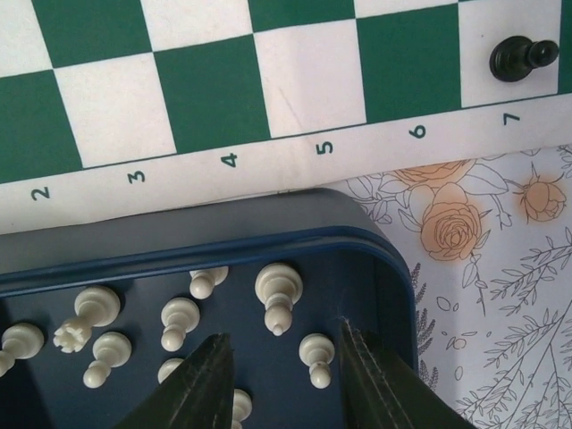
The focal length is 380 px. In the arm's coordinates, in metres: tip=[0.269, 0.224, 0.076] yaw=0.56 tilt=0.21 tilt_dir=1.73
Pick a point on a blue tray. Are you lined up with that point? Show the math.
Blue tray: pixel (175, 255)
Going straight down, the gripper lands at: (283, 263)
Error right in the picture ~ -0.031 m
Error up in the picture ~ 0.021 m
Picture right, in the arm's axes = (cos(yaw), sin(yaw)) = (cos(0.56), sin(0.56)) = (0.847, 0.531)
Picture up, in the arm's axes = (-sin(yaw), cos(yaw)) = (-0.531, 0.847)
Move = error right * picture right + error up * picture up = -0.031 * (0.847, 0.531) + 0.021 * (-0.531, 0.847) = (-0.037, 0.001) m
Target = tip + move = (0.269, 0.224) + (-0.037, 0.001) = (0.232, 0.225) m
Distance to move = sqrt((-0.037)**2 + 0.001**2) = 0.037 m
Lined up (within 0.02 m)? 0.037 >= 0.02, so no
